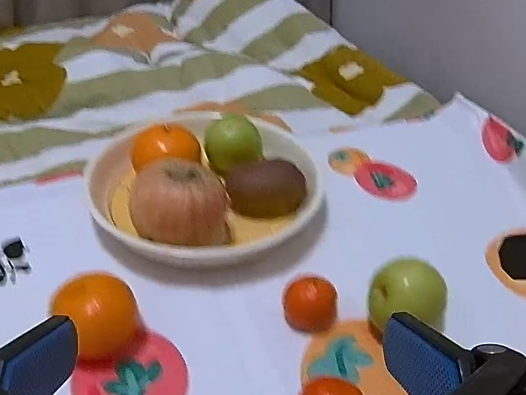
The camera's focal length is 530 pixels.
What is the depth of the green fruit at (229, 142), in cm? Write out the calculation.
Actual size ~ 5.2 cm
Opposite edges: (205, 154), (258, 130)
Size in the image = sqrt((258 - 205)**2 + (154 - 130)**2) = 58 px
Depth = focal length * actual size / size in the image = 530 * 5.2 / 58 = 47.5 cm
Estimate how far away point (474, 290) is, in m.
0.38
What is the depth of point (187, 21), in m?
1.27
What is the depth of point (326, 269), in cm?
39.7
